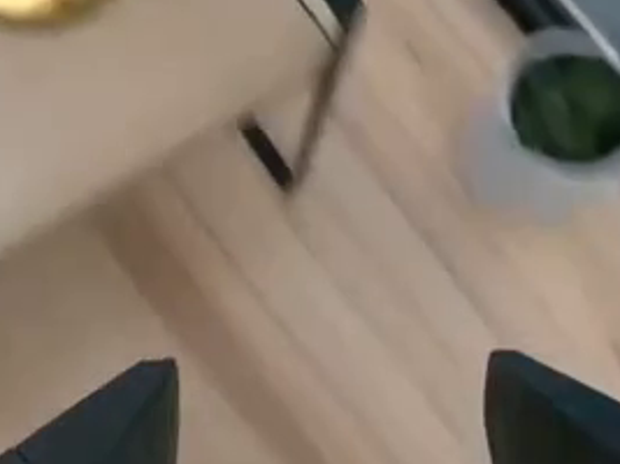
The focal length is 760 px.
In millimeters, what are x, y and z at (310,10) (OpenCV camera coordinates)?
(-1, -84, 288)

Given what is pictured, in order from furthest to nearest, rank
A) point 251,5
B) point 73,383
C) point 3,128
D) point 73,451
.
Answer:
point 73,383, point 251,5, point 3,128, point 73,451

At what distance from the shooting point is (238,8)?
0.286 meters

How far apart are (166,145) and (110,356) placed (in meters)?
0.161

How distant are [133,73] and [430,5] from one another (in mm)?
252

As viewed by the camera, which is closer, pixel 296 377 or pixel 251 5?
pixel 251 5

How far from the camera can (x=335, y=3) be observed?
27.7cm

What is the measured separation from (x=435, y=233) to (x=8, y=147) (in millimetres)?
245

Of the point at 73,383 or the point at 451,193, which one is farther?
the point at 451,193

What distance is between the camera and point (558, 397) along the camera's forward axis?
89 millimetres

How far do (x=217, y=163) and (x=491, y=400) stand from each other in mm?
332

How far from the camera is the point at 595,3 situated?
1.514m

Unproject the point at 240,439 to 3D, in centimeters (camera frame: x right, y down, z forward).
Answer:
(-3.7, 10.7, 38.2)

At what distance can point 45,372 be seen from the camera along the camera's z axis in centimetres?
37.8

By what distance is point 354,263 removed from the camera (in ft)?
1.367

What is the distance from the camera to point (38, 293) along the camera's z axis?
1.277 feet

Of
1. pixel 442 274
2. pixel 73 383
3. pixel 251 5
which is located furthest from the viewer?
pixel 442 274

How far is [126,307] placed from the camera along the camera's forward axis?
15.49 inches

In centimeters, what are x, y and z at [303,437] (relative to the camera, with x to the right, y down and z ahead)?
(-0.4, 10.7, 38.7)

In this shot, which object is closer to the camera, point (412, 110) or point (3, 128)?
point (3, 128)

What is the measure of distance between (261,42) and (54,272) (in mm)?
186

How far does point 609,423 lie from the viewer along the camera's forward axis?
3.24 inches

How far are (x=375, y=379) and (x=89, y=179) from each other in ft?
0.666
